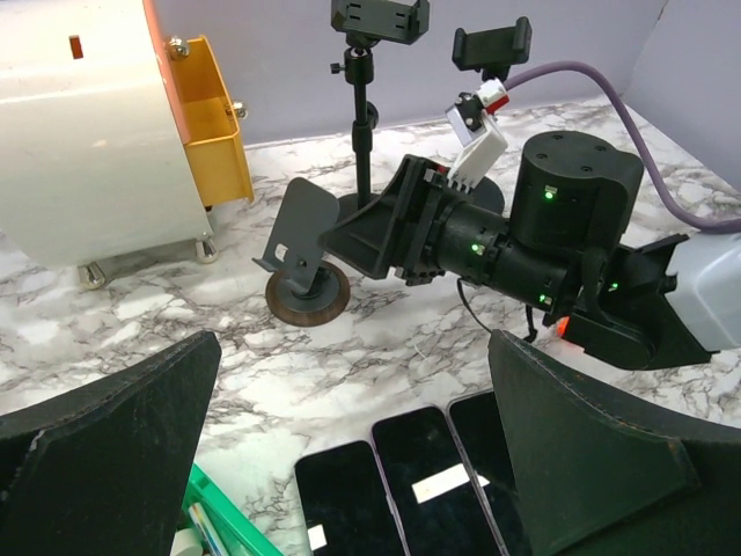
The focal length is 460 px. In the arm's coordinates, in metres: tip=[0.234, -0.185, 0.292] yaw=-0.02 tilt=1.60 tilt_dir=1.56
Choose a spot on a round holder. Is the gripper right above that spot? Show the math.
Round holder: at (322, 304)
Going straight down, the gripper lands at: (343, 538)
Gap right in the image ≈ -0.034 m
Gap up in the image ≈ 0.226 m
Image right, in the arm's axes = (cos(yaw), sin(yaw)) = (cos(-0.02), sin(-0.02)) = (1.000, -0.020)
Image up, in the arm's axes = (-sin(yaw), cos(yaw)) = (0.020, 1.000)
Move = gap right × image right + gap up × image up = -0.034 × (1.000, -0.020) + 0.226 × (0.020, 1.000) = (-0.029, 0.227) m
New position = tip + move = (0.234, -0.185) + (-0.029, 0.227) = (0.205, 0.042) m
Length of the move = √((-0.029)² + 0.227²) = 0.229 m
Lined up (within 0.02 m)? 0.229 ≥ 0.02, so no
